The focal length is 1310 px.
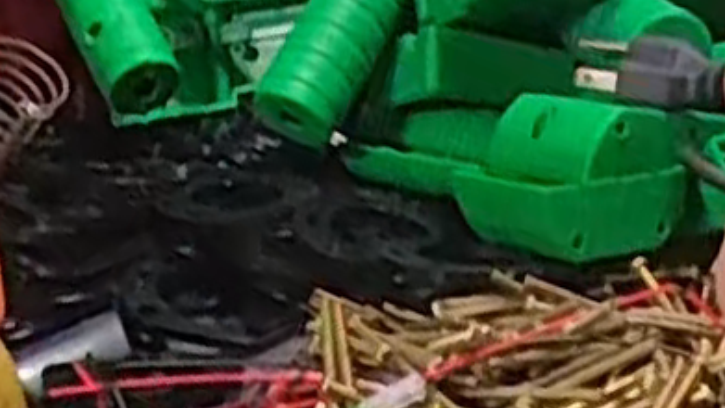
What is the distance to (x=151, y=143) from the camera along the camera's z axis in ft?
1.868

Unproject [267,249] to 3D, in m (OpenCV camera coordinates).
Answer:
(-0.032, 0.015, 0.445)

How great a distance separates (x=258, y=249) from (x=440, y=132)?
0.094 metres

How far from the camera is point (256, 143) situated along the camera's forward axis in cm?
52.4

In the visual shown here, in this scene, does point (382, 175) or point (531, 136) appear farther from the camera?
point (382, 175)

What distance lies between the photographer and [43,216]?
0.456 metres

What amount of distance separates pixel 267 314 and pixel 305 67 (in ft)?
0.302

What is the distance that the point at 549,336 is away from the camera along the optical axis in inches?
14.40

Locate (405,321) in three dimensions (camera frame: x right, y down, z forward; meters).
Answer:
(0.013, 0.036, 0.401)

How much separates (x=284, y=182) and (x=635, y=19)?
5.50 inches

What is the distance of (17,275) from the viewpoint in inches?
17.40

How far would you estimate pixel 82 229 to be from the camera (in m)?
0.457

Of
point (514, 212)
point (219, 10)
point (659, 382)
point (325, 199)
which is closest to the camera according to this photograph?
point (659, 382)

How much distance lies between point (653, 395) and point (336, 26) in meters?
0.194

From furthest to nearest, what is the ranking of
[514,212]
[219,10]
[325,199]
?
[219,10] > [325,199] > [514,212]

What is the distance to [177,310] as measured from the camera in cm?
44.1

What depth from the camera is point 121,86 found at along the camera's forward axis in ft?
1.744

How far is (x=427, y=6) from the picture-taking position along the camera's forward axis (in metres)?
0.490

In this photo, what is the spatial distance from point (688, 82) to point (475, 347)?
118mm

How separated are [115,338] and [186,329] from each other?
2.3 centimetres

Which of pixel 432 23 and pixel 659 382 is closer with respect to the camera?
pixel 659 382

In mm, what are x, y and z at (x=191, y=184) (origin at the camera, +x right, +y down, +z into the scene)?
(-63, -7, 489)

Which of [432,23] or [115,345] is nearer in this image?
[115,345]
